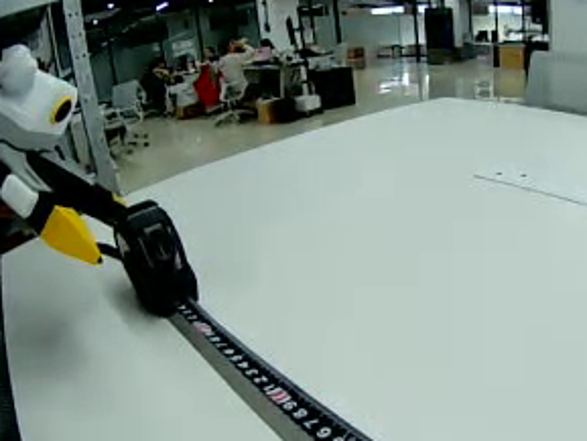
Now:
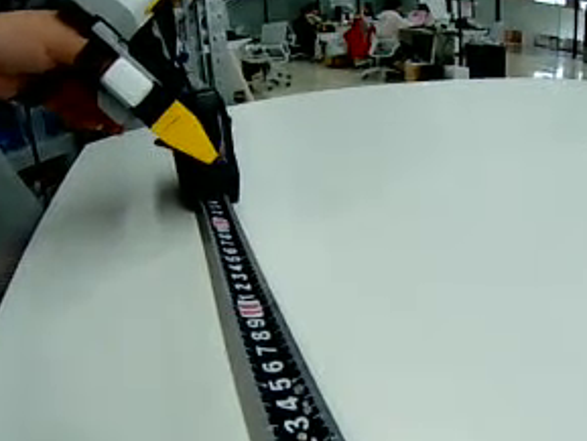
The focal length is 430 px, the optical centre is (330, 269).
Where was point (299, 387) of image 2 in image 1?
[351, 439]
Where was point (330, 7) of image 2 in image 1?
[174, 56]
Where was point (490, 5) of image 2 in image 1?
[330, 27]
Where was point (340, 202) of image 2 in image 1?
[287, 281]
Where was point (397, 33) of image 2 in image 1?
[243, 73]
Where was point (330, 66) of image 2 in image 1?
[182, 117]
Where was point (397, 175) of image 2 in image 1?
[321, 245]
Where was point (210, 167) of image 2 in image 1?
[164, 275]
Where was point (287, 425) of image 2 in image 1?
out of view
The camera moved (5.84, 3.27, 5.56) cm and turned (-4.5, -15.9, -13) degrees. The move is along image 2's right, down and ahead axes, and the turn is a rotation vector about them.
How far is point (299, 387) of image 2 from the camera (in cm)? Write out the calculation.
In image 1: (351, 439)
Lens distortion: too large to triangulate
Estimated depth ≈ 14.8 cm
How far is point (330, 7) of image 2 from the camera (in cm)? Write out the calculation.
In image 1: (174, 56)
Lens distortion: too large to triangulate
Estimated depth ≈ 527.3 cm
